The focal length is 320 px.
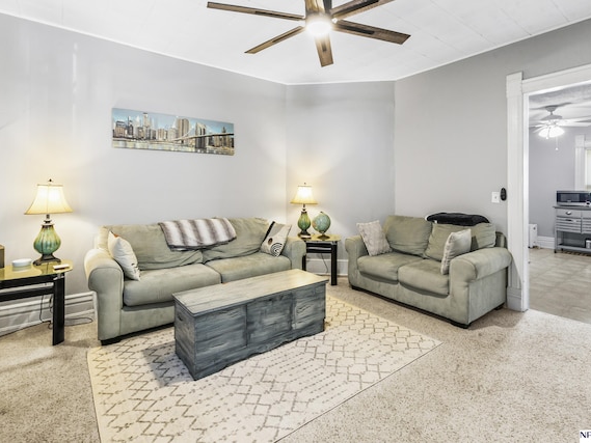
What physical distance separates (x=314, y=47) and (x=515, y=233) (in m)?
2.87

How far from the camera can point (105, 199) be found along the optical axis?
132 inches

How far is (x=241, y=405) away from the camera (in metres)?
1.84

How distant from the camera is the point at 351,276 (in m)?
3.90

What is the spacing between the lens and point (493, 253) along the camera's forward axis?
9.99 ft

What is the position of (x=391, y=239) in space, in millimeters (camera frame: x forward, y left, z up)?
(3994, -1200, -221)

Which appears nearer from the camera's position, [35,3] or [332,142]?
[35,3]

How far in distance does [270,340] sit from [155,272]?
1314 mm

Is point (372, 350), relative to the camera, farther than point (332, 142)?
No

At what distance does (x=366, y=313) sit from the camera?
317 cm

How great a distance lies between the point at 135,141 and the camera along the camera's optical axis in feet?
11.4

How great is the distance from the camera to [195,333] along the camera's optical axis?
6.84 ft

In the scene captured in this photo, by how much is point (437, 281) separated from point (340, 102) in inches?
112

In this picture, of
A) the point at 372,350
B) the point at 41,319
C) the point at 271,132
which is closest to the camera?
the point at 372,350

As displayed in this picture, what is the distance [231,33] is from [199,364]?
2.97 meters

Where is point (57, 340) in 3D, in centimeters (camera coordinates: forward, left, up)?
(257, 191, -96)

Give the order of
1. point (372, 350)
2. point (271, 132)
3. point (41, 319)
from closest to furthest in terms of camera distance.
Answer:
point (372, 350), point (41, 319), point (271, 132)

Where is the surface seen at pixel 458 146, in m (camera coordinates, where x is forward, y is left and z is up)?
(3.75, -1.92, 0.88)

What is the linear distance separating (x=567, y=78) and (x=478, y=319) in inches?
92.8

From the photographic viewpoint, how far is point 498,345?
2.51 m

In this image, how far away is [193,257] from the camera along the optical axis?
135 inches

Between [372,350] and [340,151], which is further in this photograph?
[340,151]

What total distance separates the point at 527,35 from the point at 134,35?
12.7ft
